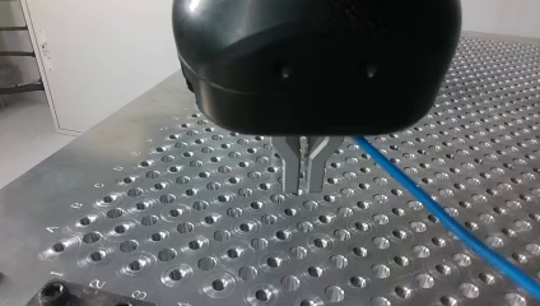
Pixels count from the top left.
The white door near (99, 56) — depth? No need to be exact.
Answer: ~55 inches
